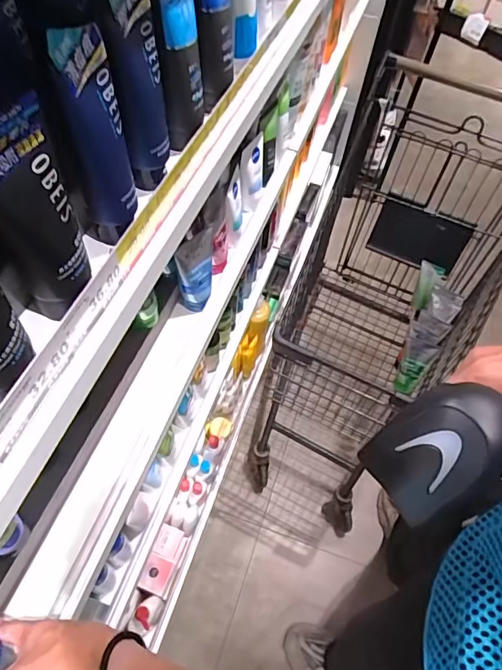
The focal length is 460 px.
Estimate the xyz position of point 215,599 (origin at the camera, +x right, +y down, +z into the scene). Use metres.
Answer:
(-0.092, 0.687, 1.205)

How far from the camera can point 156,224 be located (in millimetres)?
428

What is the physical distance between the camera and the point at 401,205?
3.804 ft

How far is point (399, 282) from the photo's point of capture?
4.247ft

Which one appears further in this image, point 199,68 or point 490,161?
point 490,161

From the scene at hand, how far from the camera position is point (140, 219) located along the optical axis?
0.399 m

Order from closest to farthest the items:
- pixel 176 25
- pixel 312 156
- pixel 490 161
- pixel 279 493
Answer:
pixel 176 25 < pixel 490 161 < pixel 279 493 < pixel 312 156

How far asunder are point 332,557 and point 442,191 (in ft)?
3.295

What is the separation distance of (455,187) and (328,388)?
55.1 cm

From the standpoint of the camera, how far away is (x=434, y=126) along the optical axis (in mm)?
1053

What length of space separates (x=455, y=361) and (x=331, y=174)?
1.484 metres

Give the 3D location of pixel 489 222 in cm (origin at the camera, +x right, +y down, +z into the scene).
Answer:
(56.5, -26.7, 109.8)

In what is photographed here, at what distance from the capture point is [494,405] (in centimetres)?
30.4

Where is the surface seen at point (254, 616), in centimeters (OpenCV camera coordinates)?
(0.9, 72.7, 119.7)

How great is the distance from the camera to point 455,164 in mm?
1037

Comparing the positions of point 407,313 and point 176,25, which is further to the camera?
point 407,313

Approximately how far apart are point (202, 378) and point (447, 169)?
2.389 feet

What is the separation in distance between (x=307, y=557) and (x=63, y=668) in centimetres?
101.5

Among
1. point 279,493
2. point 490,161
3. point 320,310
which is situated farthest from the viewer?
point 279,493

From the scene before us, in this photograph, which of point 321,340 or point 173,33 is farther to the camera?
point 321,340

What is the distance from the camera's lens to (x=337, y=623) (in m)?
1.162

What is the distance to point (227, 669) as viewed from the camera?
44.57 inches

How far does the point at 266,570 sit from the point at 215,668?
0.255 meters
